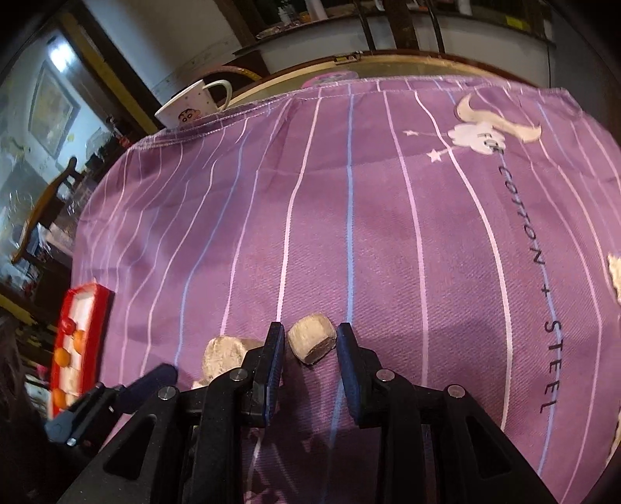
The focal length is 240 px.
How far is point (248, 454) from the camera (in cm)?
10.5
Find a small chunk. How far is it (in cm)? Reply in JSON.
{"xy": [313, 343], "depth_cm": 11.0}
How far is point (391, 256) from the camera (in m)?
0.135
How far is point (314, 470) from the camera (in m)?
0.091
